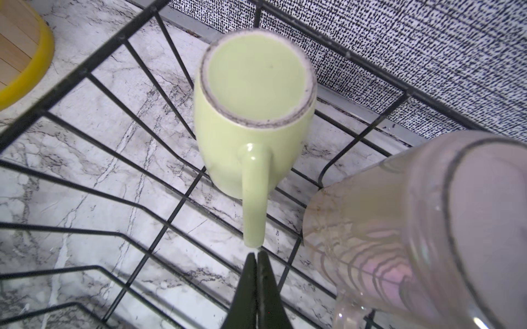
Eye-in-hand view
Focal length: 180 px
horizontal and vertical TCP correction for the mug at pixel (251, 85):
Left by 0.3 centimeters, then up by 7.9 centimeters
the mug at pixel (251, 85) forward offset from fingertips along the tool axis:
2.5 centimeters
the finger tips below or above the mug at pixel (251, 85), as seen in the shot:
Below
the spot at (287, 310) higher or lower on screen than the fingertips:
Lower
